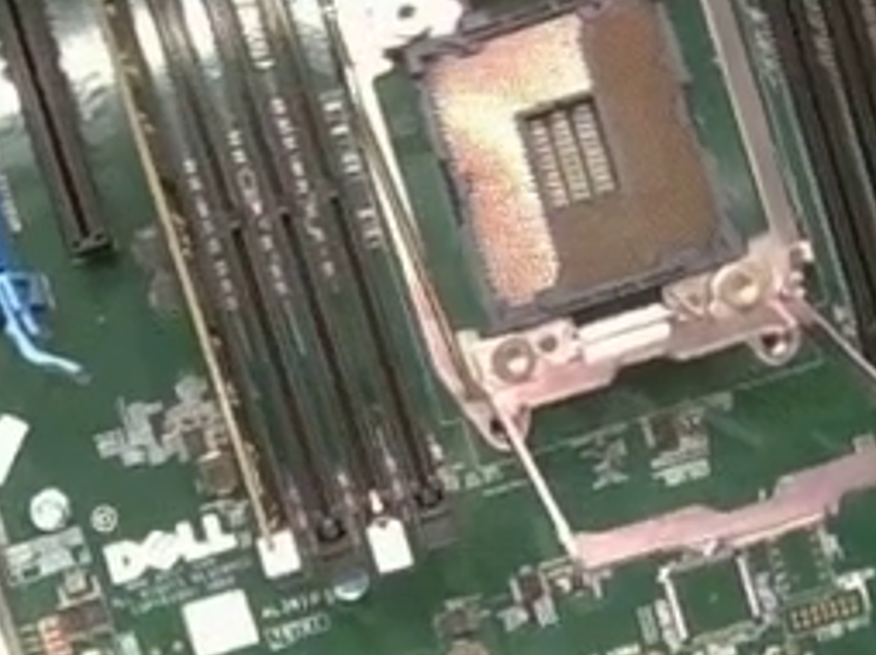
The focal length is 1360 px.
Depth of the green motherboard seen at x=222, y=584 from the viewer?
Approximately 27.8 cm.
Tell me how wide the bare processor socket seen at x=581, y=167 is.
4.8 cm wide.
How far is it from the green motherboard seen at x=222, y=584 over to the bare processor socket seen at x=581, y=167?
It's about 11.0 cm.
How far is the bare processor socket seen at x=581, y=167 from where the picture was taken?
About 26.8 cm from the camera.
